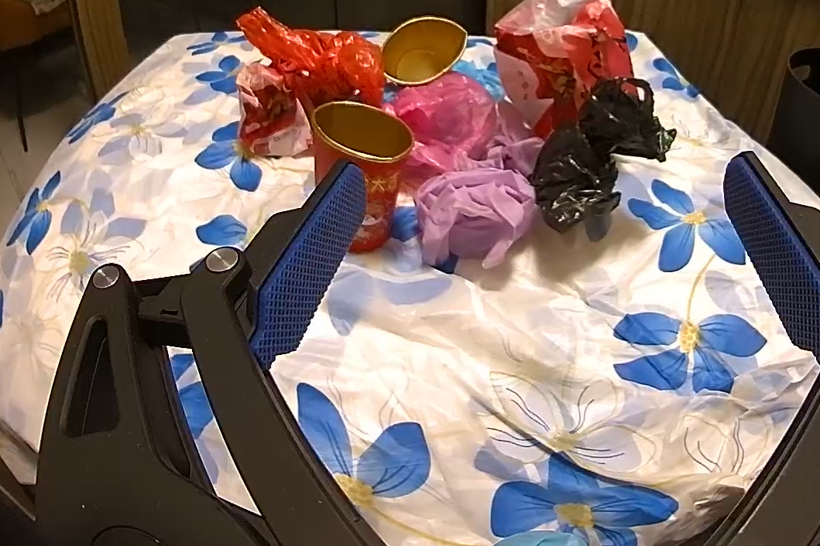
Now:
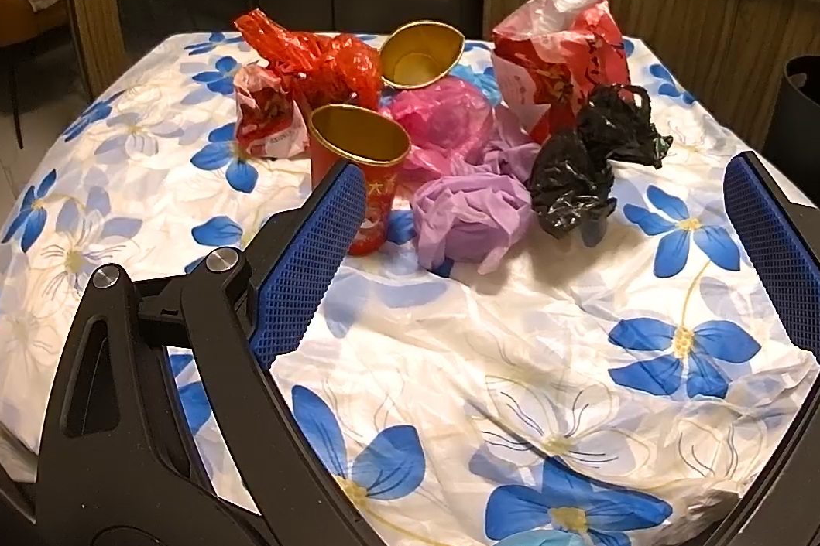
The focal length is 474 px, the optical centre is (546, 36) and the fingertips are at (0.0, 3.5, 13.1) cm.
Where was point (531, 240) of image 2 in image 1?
[535, 234]
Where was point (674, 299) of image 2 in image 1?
[679, 293]
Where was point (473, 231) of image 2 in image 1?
[477, 226]
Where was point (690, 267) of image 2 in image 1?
[695, 260]
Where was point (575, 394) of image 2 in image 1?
[581, 390]
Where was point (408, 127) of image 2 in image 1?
[411, 123]
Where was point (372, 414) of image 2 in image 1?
[377, 412]
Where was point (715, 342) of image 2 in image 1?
[721, 336]
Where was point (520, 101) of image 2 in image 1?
[523, 96]
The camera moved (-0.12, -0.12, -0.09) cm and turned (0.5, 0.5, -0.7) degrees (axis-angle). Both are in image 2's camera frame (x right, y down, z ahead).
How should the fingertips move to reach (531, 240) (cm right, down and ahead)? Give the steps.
Same point in image 1: (535, 234)
Lens distortion: small
With the camera's turn undone = (535, 234) rotated by (-0.5, -0.5, 0.7) degrees = (528, 239)
Disparity in x = 528 − 531 = -3 px, too small to triangulate
Depth by eye ≈ 32.3 cm
Right of the camera ≈ -1.1 cm
Down from the camera ≈ 14.9 cm
From the fingertips = (right, down, depth) − fingertips = (-1.1, 14.9, 32.3) − (0.0, 3.5, 13.1) = (-1.1, 11.4, 19.2) cm
If I closed now, would that point be between the fingertips? no
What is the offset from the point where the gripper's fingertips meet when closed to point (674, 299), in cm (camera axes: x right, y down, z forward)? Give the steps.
Same point in image 1: (679, 293)
Lens distortion: too large to triangulate
Depth by eye ≈ 28.5 cm
Right of the camera ≈ 9.0 cm
Down from the camera ≈ 18.5 cm
From the fingertips = (right, down, depth) − fingertips = (9.0, 18.5, 28.5) − (0.0, 3.5, 13.1) = (9.0, 15.0, 15.4) cm
If I closed now, would that point be between the fingertips? no
